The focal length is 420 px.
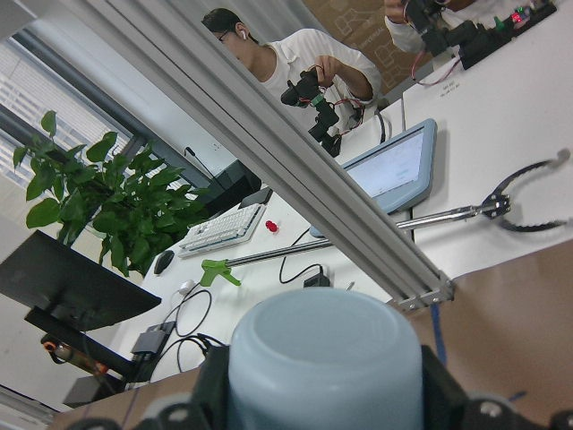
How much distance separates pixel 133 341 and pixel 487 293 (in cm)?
114.9

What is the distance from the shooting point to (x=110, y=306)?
3.396 ft

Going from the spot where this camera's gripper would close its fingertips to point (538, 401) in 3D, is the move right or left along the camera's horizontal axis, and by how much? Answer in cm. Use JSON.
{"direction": "right", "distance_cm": 21.3}

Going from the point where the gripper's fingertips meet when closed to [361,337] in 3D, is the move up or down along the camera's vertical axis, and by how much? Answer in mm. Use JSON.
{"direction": "up", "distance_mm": 22}

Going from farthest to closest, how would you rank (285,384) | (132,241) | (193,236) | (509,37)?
1. (132,241)
2. (193,236)
3. (509,37)
4. (285,384)

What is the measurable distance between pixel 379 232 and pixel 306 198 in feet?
0.287

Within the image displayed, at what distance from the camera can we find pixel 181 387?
0.807 m

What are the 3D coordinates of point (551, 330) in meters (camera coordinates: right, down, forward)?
(0.254, 0.112, 0.402)

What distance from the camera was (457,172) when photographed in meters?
0.753

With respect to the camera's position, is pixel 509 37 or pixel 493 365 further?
pixel 509 37

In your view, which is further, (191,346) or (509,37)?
(191,346)

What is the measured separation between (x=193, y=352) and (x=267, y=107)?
76.6 centimetres

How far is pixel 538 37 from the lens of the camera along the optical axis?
0.824 metres

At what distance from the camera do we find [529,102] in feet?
2.396

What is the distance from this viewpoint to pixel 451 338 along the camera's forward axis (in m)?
0.468

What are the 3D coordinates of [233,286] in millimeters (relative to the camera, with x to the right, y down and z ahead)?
(-144, 186, 1089)

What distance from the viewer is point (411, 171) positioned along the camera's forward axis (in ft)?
2.611

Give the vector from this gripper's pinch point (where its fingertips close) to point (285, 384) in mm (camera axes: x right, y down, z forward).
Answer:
(-13, -14, -54)

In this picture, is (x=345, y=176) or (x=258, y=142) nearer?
(x=258, y=142)

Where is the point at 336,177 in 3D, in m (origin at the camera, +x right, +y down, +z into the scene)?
(0.047, -0.036, 0.406)

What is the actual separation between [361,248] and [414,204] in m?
0.347

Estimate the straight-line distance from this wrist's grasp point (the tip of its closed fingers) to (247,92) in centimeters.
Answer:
25.6

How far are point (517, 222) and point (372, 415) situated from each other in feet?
1.897

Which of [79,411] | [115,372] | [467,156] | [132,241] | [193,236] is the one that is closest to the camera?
[467,156]

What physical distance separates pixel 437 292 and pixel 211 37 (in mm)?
368

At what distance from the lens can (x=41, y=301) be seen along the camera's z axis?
3.588ft

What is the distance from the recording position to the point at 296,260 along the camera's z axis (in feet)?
3.095
